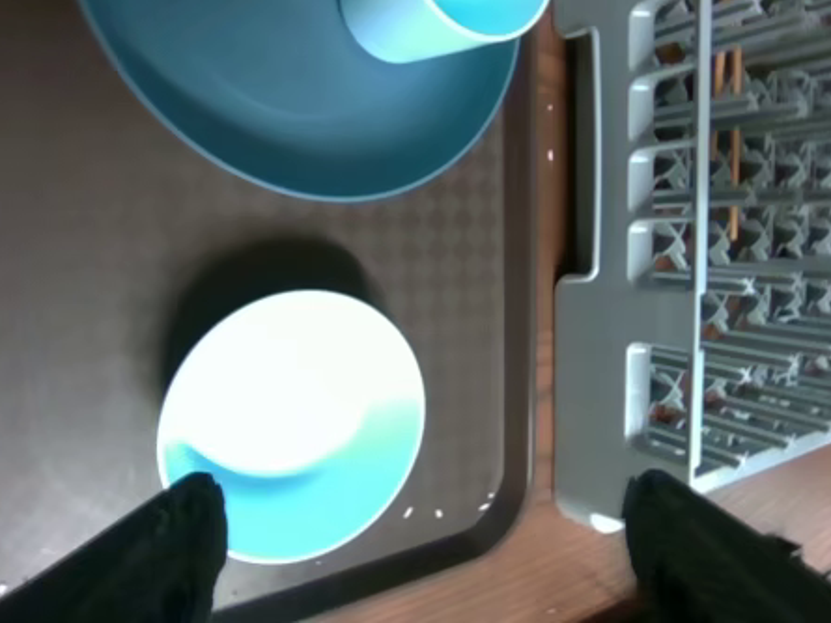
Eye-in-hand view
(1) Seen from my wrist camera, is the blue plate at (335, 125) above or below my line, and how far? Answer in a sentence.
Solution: The blue plate at (335, 125) is 1.2 centimetres up.
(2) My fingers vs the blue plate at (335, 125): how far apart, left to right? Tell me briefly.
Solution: Should be 4.2 centimetres left.
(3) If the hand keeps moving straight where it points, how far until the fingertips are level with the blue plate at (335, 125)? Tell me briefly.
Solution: Roughly 23.6 centimetres ahead of the tips.
